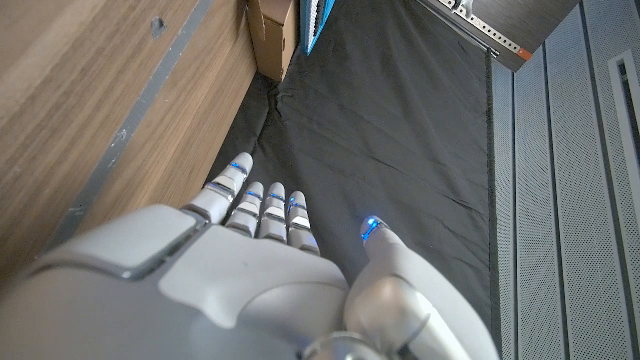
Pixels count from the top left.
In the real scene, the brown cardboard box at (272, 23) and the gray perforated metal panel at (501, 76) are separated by 88 inches, point to point.
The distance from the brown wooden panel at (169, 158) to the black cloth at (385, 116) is 24 inches.
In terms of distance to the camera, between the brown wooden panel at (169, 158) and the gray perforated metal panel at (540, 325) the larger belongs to the gray perforated metal panel.
